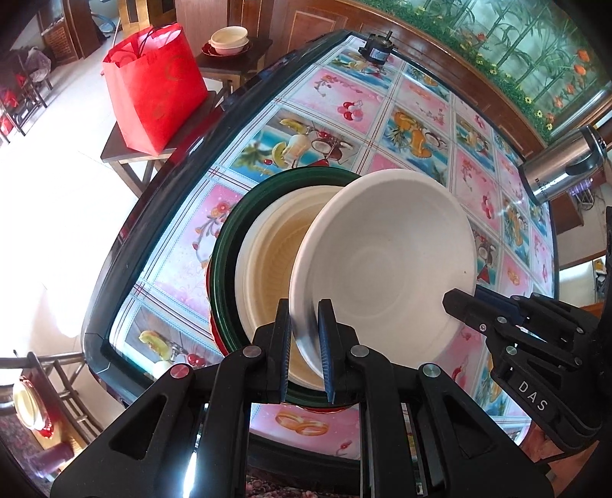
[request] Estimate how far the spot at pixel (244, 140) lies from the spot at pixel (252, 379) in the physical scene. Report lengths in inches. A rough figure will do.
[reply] 10
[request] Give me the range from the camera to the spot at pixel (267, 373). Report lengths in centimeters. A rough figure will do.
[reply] 7
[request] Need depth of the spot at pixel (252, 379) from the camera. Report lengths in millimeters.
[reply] 69
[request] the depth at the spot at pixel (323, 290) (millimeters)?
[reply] 142
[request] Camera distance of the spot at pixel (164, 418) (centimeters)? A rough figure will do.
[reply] 4
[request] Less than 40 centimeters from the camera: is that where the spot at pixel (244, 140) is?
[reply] yes
